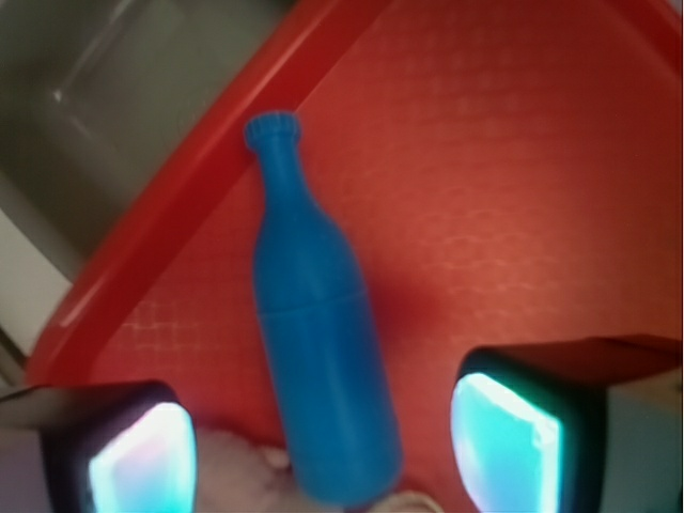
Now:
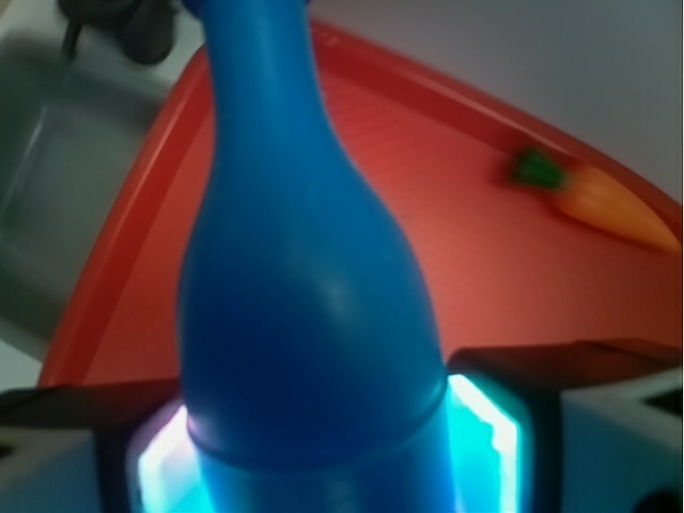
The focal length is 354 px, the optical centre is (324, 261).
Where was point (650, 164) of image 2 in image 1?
out of view
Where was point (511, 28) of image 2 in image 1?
out of view
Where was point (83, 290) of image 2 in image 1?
[179, 219]
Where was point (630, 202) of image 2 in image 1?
out of view
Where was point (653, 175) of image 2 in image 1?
out of view
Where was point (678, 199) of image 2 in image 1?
out of view
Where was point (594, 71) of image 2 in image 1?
out of view
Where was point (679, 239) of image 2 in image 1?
out of view
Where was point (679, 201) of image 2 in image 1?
out of view
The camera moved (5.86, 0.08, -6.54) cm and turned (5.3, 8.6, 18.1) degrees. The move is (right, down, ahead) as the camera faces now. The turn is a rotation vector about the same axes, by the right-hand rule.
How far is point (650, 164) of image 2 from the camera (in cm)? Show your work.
Match in image 1: out of view, so can't triangulate
Depth ≈ 21.3 cm
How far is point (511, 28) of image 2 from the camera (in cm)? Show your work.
Match in image 1: out of view, so can't triangulate
Depth ≈ 21.4 cm
